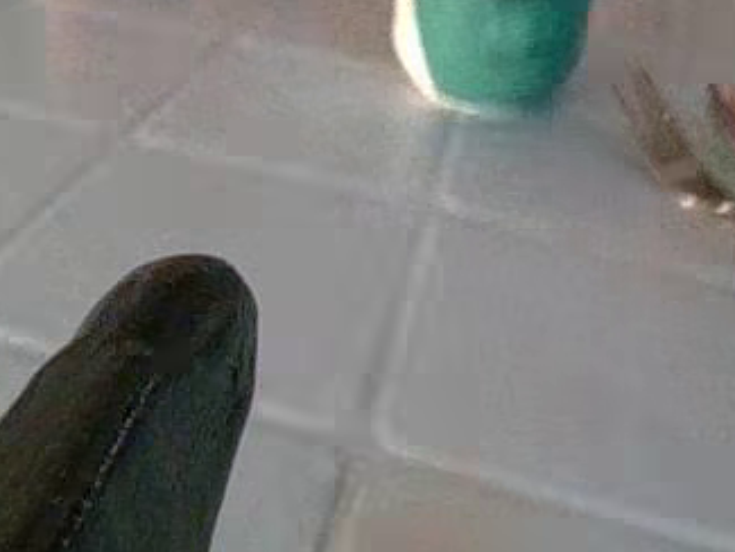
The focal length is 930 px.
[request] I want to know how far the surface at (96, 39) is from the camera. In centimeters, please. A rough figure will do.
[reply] 40 cm.
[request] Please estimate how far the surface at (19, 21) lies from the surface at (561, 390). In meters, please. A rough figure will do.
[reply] 0.30 m.
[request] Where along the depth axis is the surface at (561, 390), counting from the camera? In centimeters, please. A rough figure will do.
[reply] 21 cm.
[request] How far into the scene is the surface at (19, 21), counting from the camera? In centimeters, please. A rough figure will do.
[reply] 41 cm.
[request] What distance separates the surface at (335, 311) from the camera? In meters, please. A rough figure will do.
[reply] 0.24 m.
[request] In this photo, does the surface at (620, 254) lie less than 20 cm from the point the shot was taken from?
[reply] No.
